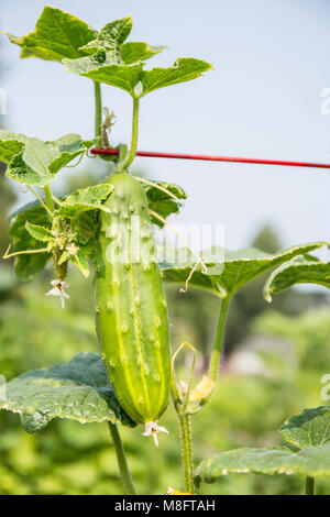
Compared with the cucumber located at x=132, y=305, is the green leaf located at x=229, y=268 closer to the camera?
No.

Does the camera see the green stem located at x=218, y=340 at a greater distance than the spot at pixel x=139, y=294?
Yes.

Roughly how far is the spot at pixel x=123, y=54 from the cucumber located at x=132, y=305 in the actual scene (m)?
0.123 m.

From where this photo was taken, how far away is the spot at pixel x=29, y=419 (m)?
0.406 m.

